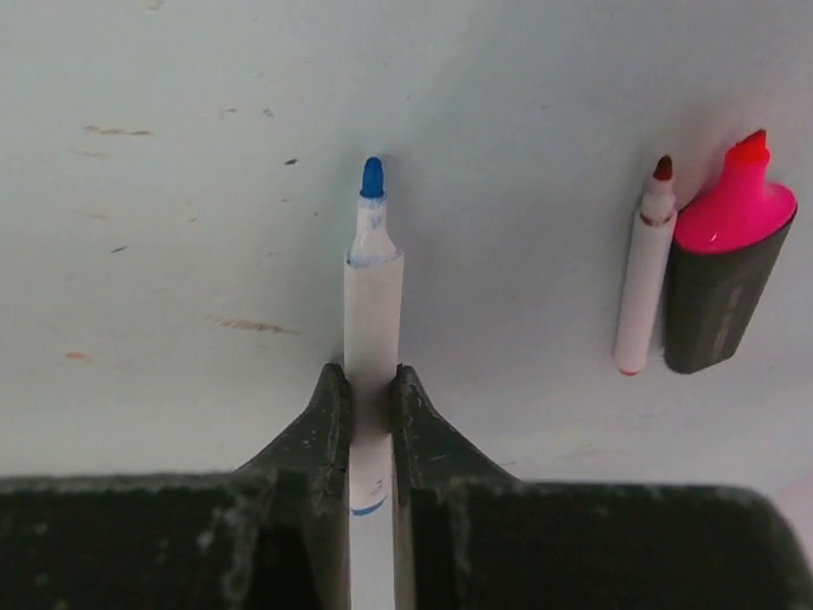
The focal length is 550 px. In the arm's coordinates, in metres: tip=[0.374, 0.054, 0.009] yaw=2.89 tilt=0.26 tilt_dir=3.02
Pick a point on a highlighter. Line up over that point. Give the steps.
Highlighter: pixel (734, 223)
Where the gripper would land: (368, 360)
Gap right in the image ~ 0.082 m
Gap up in the image ~ 0.044 m
Image right, in the arm's axes = (cos(yaw), sin(yaw)) = (cos(2.89), sin(2.89)) = (-0.969, 0.249)
Image up, in the arm's axes = (-sin(yaw), cos(yaw)) = (-0.249, -0.969)
Move = gap right * image right + gap up * image up = 0.082 * (-0.969, 0.249) + 0.044 * (-0.249, -0.969) = (-0.090, -0.022) m
Target = tip + move = (0.374, 0.054) + (-0.090, -0.022) = (0.284, 0.032) m
Length of the move = sqrt((-0.090)**2 + (-0.022)**2) = 0.093 m
Lined up to begin with (within 0.02 m)? 0.093 >= 0.02, so no
